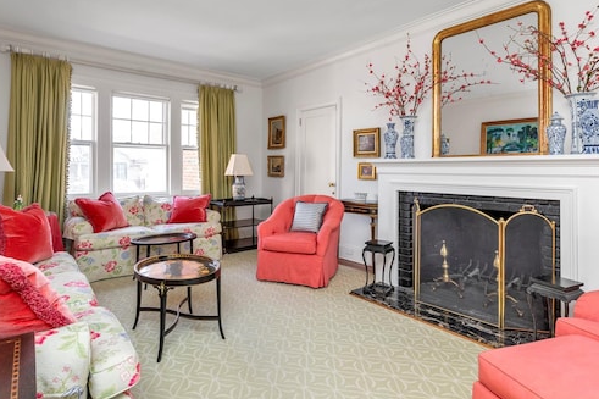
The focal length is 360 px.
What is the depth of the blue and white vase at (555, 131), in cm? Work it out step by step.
Edges: (556, 112), (556, 154)
Real span ≈ 30.2 cm
Span in the image = 154 - 112 = 42 px
Distance from the camera = focal length · real span / span in the image = 360 · 30.2 / 42 = 258.9 cm
